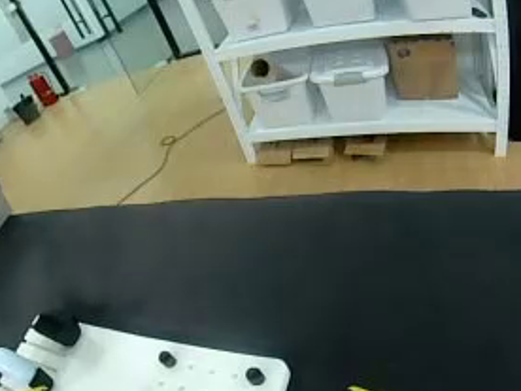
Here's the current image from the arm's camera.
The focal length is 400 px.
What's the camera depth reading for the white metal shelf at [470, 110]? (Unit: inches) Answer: Approximately 51.1 inches.
